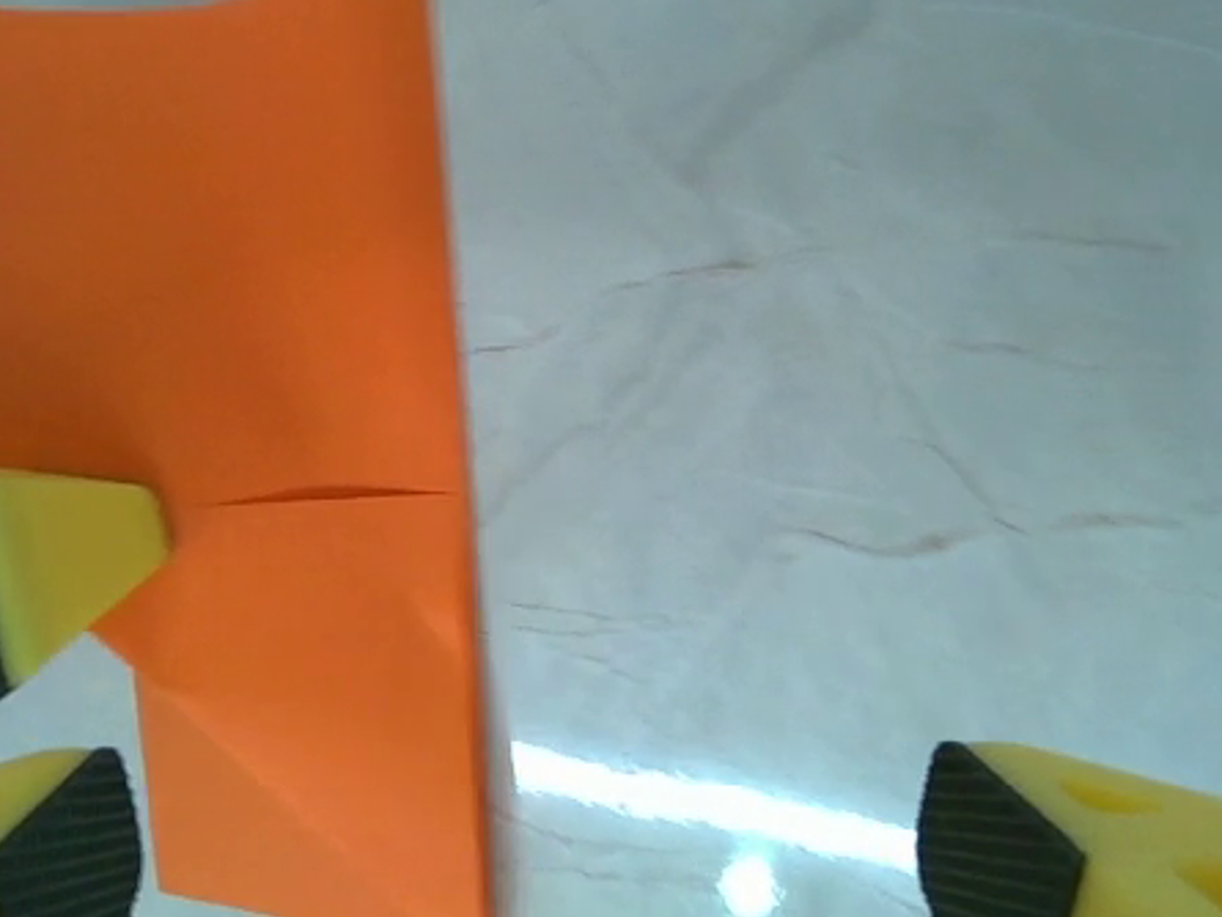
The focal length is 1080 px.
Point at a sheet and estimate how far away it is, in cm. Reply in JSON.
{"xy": [221, 391], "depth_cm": 22.1}
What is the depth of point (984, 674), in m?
0.167
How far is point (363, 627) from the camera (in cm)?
21.4
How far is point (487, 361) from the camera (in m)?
0.201
